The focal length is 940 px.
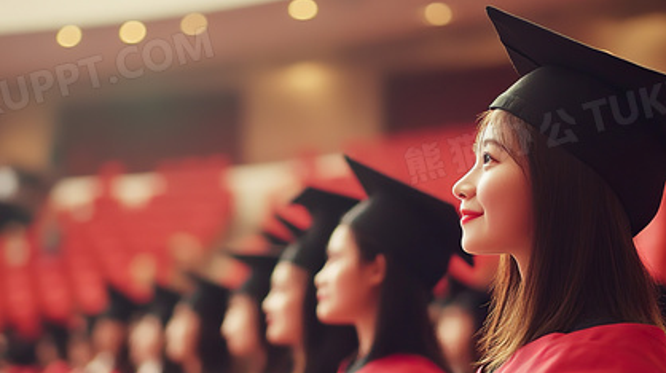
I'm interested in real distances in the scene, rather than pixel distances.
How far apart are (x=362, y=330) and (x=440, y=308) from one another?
6.16 feet

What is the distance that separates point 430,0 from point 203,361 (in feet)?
24.1

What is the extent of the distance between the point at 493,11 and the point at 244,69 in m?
11.6

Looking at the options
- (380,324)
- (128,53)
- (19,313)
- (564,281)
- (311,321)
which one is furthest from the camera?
(128,53)

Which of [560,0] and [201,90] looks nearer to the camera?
[560,0]

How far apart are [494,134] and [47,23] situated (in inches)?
390

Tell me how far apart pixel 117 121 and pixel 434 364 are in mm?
11882

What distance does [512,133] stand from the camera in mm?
1413

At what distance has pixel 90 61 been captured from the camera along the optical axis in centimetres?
1207

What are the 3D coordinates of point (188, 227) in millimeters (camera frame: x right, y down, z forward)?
(-1704, 480, 11049)

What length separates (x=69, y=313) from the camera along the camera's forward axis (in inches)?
375

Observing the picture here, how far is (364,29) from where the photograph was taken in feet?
37.8

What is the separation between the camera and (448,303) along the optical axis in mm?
3942

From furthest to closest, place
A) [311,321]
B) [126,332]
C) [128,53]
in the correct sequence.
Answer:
[128,53], [126,332], [311,321]

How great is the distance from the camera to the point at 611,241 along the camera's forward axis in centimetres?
136

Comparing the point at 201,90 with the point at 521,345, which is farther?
the point at 201,90

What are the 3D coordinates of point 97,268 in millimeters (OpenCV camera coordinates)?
(-2669, 931, 10555)

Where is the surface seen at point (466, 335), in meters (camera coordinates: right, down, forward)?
(0.52, 0.58, 3.67)

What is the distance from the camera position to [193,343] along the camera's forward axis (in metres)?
3.74

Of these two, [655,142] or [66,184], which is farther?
[66,184]

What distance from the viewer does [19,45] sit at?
437 inches

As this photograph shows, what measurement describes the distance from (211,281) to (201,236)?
7048 millimetres

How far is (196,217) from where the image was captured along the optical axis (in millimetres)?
11153
